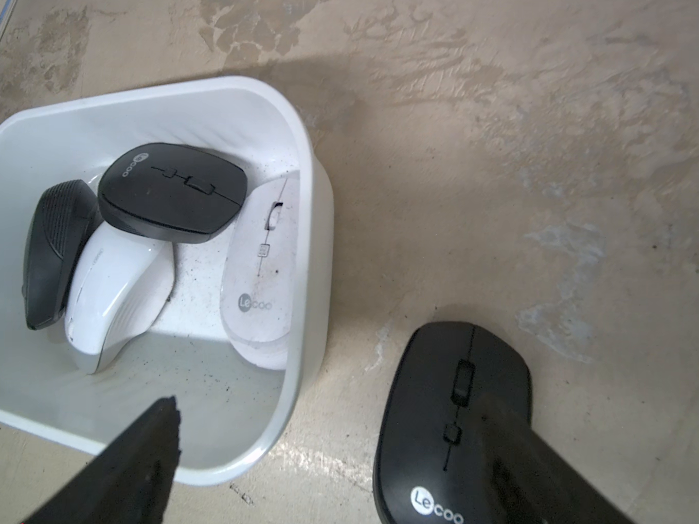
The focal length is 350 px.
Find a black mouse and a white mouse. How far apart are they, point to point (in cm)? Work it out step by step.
Black mouse: pixel (170, 192), depth ≈ 20.5 cm
White mouse: pixel (125, 265), depth ≈ 22.2 cm
Difference in the image plane ≈ 5.6 cm
Depth difference = 22.2 - 20.5 = 1.7 cm
Distance = √(difference in the image plane² + depth difference²) = √(5.6² + 1.7²) = 5.9 cm
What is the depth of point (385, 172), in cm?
20.2
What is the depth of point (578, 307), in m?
0.16
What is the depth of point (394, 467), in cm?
15.1
